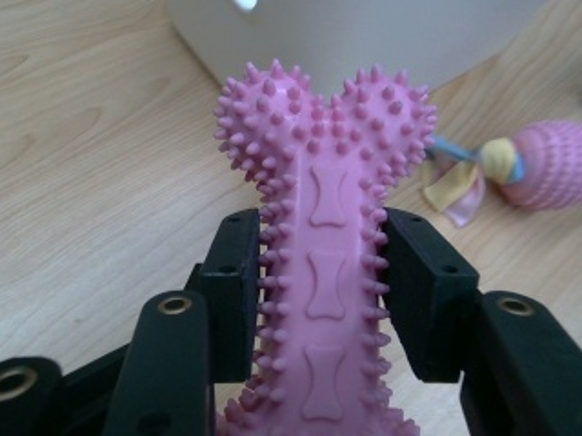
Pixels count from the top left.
[INFO] depth reading for the ball toy seen at (555, 164): 229 millimetres
[INFO] 3D dist the ball toy seen at (555, 164) to the pink spiky bone toy seen at (324, 226): 203 millimetres
[INFO] depth at the spot at (260, 26): 180 millimetres
[INFO] distance from camera to the pink spiky bone toy seen at (324, 226): 90 millimetres
[INFO] the spot at (99, 395) camera range: 62 millimetres
